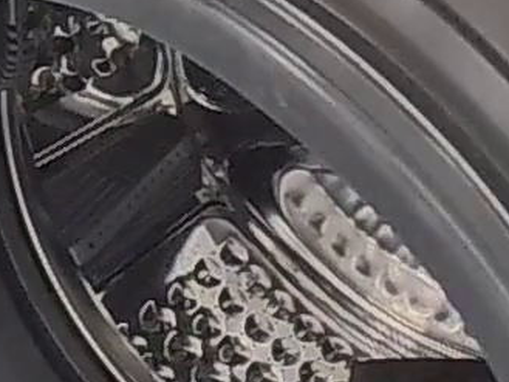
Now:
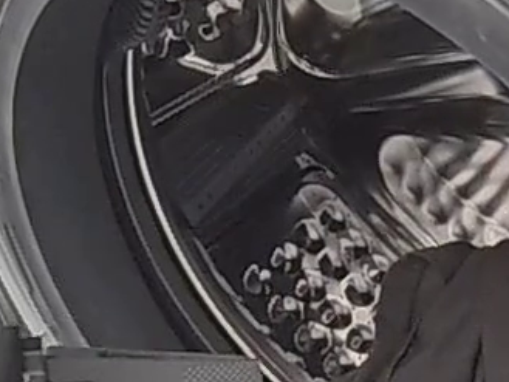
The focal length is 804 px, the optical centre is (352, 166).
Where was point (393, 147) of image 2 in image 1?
[292, 183]
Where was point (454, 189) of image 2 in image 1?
[355, 224]
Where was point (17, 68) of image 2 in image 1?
out of view
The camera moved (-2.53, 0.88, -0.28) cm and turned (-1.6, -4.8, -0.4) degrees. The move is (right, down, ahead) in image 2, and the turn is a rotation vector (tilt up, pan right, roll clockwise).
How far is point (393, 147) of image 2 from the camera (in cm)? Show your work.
In image 1: (292, 183)
Lens distortion: small
With the camera's turn undone = (292, 183) rotated by (1.6, 4.8, 0.4) degrees = (359, 160)
Disparity in x = 359 - 393 = -34 px
Pixels from centre = 359 - 352 = 7 px
Depth = (focal length * move right - pixels from centre * move ahead) / disparity = (804 * (-2.53) - 7 * (-0.28)) / (-34) = (-2034.12 - (-1.96)) / (-34) = -2032.16 / (-34) = 59.8 cm
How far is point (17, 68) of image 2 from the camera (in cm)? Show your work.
In image 1: out of view, so can't triangulate
Estimated depth ≈ 27.2 cm
